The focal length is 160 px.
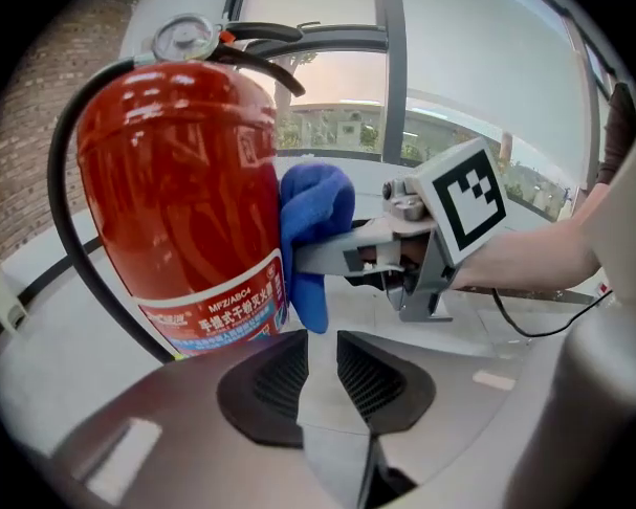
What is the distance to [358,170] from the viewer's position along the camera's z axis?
0.416 metres

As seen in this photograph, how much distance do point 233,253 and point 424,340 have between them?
0.472 metres

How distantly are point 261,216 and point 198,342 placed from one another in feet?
0.295

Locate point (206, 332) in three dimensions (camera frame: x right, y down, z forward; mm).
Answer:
(-67, 47, 79)

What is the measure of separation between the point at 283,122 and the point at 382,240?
3.042 feet

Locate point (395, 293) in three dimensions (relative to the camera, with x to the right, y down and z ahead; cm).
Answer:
(7.5, 3.8, 14.1)

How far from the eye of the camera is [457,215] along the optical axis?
0.257 feet

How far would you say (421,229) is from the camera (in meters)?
0.091

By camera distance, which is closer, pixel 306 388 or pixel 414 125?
pixel 306 388

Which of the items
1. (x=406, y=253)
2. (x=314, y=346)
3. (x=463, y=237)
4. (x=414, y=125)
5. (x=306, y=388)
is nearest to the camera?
(x=463, y=237)

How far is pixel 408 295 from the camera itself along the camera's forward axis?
132 mm

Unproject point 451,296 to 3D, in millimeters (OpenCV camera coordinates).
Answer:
(491, 158, 469)

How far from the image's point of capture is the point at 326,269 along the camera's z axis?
13.3 cm

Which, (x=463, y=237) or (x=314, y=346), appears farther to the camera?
(x=314, y=346)

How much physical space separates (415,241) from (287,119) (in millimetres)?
930

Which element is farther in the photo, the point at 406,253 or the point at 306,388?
the point at 306,388

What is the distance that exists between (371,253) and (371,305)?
381 millimetres

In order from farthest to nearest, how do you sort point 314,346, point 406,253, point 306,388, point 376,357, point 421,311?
1. point 314,346
2. point 306,388
3. point 421,311
4. point 406,253
5. point 376,357

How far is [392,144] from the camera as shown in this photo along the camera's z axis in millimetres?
537

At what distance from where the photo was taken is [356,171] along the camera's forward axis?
0.418 m

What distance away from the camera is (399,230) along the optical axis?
10.1 centimetres

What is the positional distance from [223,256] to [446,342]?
20.61 inches

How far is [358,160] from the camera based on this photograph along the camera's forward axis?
40.4 cm
